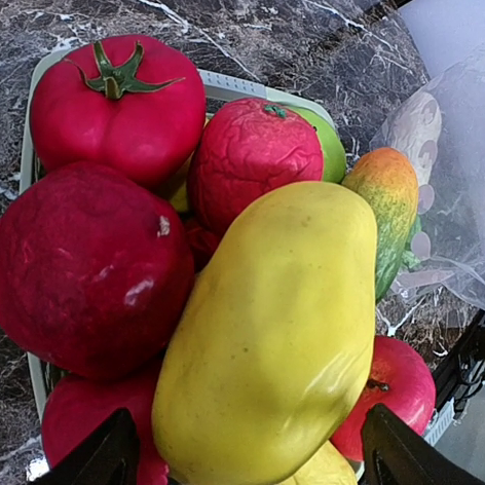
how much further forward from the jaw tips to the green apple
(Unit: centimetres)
Around 16.3 centimeters.
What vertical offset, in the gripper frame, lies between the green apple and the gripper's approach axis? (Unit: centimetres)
5.2 centimeters up.
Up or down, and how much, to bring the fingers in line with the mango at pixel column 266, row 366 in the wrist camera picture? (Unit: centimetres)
2.7 centimeters up.
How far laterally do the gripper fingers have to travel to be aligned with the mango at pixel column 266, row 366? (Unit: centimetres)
0.3 centimeters to the right.
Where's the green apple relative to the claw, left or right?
Right.
